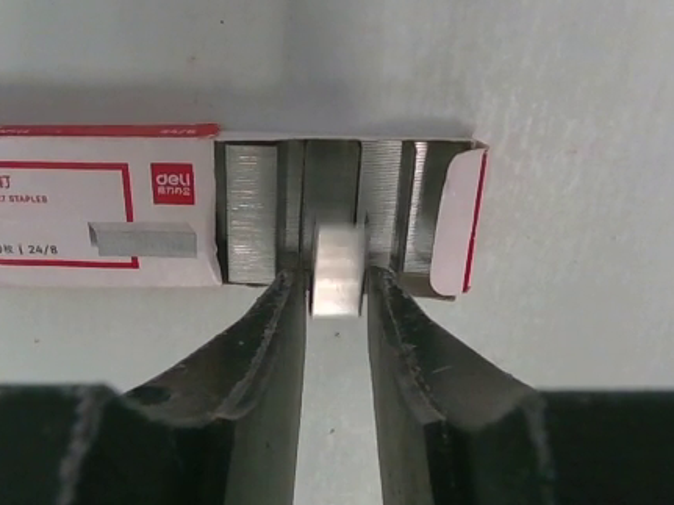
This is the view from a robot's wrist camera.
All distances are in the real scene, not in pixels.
Input: Can you estimate how far the point at x=211, y=307 is from the point at x=183, y=161?
Output: That's roughly 4.5 cm.
Input: Where along the depth axis is the point at x=254, y=28, counting from the camera?
Output: It's 13.6 cm away.
Input: I'm wondering how far the point at x=118, y=3 is from the point at x=103, y=119.
Output: The distance is about 2.7 cm.
